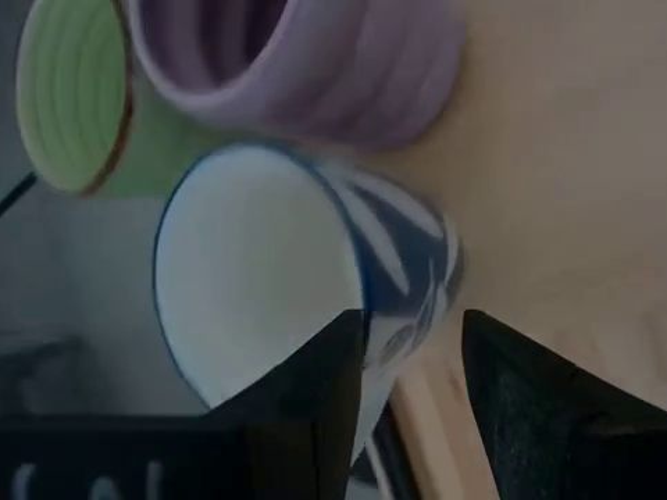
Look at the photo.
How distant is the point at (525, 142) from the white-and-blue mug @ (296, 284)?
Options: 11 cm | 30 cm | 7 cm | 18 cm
11 cm
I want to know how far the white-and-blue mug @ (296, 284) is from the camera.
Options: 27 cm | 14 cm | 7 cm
14 cm
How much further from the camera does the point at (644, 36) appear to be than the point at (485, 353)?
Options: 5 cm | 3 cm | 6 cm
6 cm
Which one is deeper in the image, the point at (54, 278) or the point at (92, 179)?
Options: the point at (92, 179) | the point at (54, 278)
the point at (54, 278)
